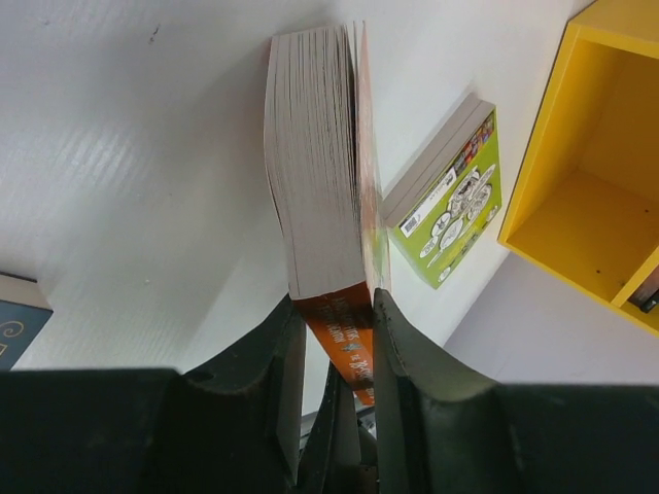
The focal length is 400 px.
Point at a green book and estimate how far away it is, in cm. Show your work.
Pixel: (445, 200)
Opposite edges: (404, 253), (497, 138)
Span in the image = √((497 - 404)² + (253 - 138)²) = 148 px
Actual span ≈ 13.2 cm
Distance = focal length · actual span / span in the image = 400 · 13.2 / 148 = 35.7 cm
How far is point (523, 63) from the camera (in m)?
0.367
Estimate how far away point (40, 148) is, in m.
0.140
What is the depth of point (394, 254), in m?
0.396
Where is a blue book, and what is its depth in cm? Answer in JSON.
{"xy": [26, 311], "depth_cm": 14.9}
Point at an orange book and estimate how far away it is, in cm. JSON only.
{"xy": [319, 143], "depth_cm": 14.2}
